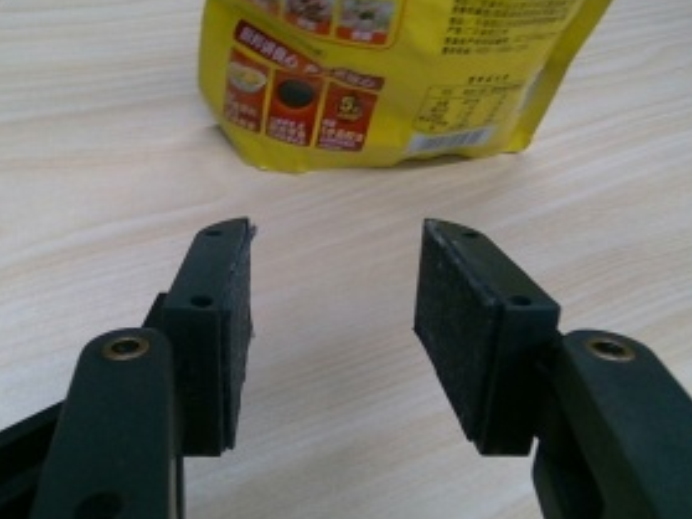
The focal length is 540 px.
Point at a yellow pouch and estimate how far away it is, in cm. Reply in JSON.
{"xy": [375, 65], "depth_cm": 16.2}
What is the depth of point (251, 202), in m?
0.19
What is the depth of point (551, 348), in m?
0.08
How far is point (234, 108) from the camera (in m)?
0.19
